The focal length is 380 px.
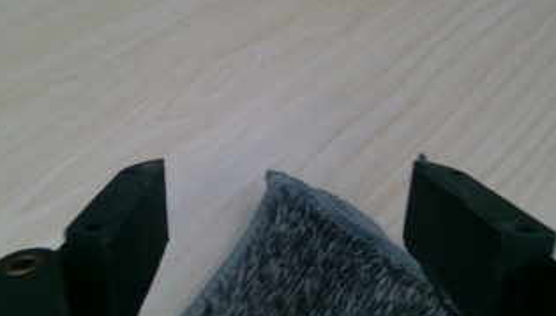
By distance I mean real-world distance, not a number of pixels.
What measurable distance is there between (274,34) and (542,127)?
146 mm

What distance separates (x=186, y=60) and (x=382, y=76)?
0.345 ft

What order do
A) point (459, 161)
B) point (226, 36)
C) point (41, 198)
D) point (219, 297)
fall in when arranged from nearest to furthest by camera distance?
point (219, 297)
point (41, 198)
point (459, 161)
point (226, 36)

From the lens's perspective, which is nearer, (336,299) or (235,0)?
(336,299)

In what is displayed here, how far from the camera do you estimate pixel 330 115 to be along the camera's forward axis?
194 mm

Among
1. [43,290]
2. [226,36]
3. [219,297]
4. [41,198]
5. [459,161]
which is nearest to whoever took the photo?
[43,290]

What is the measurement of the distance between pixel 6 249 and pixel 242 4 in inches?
7.01

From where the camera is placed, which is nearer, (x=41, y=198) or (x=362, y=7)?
(x=41, y=198)

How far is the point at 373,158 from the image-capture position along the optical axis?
0.600 ft

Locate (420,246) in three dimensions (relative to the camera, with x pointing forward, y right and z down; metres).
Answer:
(0.099, 0.036, 0.022)

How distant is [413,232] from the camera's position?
0.340ft

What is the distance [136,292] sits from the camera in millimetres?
80

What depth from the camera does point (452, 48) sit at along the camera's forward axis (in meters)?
0.221

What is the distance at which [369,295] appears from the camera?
0.143 m

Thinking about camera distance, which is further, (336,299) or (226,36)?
(226,36)

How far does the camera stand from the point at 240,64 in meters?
0.207

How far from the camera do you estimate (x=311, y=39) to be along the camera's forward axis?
0.219m

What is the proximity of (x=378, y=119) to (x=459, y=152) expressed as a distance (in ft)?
0.133

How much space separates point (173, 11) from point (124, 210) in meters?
0.181

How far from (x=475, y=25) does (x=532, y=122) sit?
69 mm

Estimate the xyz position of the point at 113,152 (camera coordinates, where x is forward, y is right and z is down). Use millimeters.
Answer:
(176, -77, -2)

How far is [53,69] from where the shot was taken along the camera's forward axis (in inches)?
7.82

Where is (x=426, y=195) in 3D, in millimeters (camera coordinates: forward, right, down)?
(96, 36, 9)
